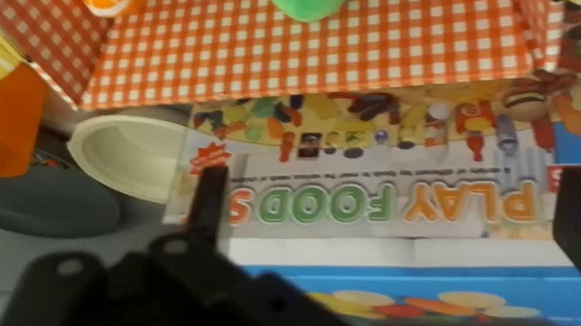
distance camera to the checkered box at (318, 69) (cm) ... 31.0
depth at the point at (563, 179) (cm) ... 16.0
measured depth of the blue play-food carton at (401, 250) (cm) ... 30.5
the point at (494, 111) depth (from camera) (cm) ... 32.6
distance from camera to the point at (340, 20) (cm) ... 31.6
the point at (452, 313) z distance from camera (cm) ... 34.2
